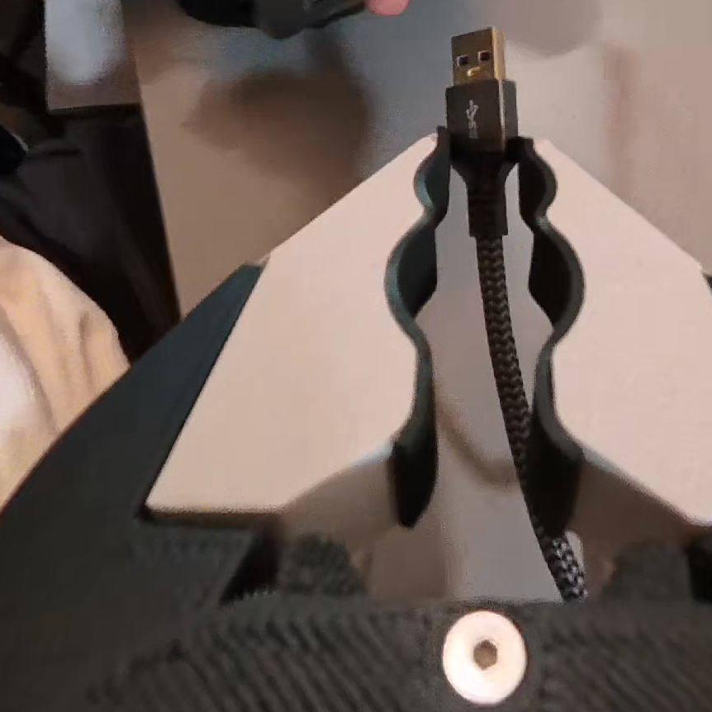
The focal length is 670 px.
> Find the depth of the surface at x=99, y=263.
Approximately 14 inches
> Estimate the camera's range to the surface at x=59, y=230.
Approximately 14 inches
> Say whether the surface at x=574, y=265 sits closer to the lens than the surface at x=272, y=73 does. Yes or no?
Yes
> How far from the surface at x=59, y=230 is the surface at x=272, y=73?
Approximately 6 inches
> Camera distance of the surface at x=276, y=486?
Approximately 3 inches
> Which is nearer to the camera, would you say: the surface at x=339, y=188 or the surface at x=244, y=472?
The surface at x=244, y=472
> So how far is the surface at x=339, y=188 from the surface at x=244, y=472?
Approximately 7 inches
